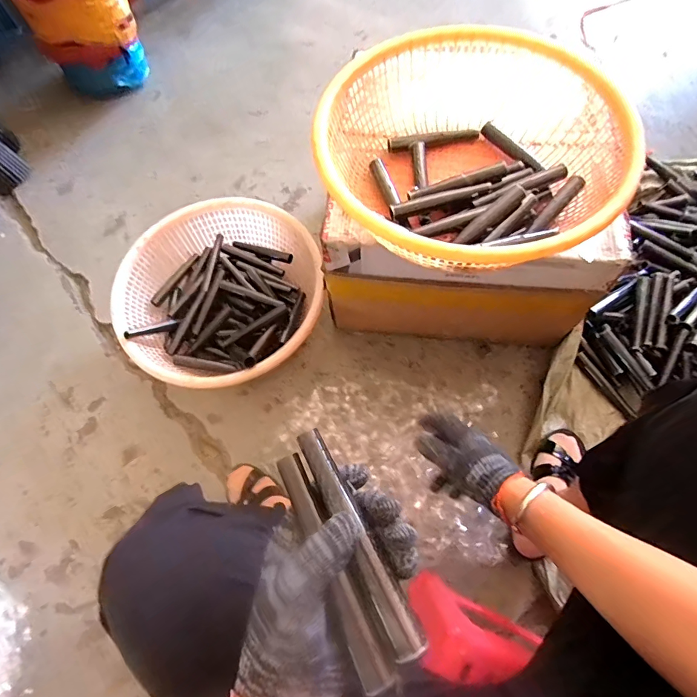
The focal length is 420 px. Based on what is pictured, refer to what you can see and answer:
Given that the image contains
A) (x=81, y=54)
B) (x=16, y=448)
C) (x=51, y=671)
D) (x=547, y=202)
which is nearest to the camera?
(x=547, y=202)

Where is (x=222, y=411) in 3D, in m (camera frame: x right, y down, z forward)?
(-0.253, 0.126, 0.845)

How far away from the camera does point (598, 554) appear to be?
344 millimetres

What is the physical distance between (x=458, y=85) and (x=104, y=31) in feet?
3.036

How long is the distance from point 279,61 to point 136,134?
0.462 metres

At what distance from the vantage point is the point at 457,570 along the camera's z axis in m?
0.835

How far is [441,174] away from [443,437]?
0.412 m

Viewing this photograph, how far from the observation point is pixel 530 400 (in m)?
0.812

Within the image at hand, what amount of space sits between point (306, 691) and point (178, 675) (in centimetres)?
11.2

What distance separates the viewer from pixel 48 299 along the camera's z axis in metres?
0.946

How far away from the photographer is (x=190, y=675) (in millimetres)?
295

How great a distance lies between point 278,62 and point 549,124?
89.8cm

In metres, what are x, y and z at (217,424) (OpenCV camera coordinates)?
(-0.261, 0.151, 0.836)

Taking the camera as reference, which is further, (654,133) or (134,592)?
(654,133)

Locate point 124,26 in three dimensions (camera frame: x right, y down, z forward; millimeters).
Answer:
(-568, -818, 1065)

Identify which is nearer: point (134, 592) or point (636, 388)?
point (134, 592)

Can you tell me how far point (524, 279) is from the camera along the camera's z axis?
66.4cm

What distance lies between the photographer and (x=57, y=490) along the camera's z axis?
79.3 cm

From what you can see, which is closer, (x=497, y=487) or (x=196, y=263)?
(x=497, y=487)

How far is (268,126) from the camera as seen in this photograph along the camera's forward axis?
3.725 ft

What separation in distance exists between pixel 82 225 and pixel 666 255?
1301 millimetres

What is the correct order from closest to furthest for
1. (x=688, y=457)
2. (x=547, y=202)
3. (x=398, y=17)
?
(x=688, y=457)
(x=547, y=202)
(x=398, y=17)

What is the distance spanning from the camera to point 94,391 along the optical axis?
86.8 cm
